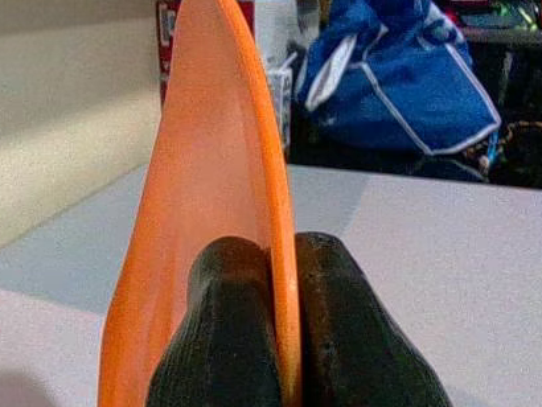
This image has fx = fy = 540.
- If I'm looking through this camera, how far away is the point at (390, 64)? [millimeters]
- Approximately 761 mm.
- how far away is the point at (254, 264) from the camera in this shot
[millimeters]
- It's about 79 mm away.
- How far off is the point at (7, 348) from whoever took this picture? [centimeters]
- The camera is 35.3 cm from the point at (7, 348).
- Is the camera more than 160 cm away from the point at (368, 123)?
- nope
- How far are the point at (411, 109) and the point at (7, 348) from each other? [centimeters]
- It comes to 59.7 cm.
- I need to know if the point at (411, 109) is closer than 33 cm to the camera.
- nope
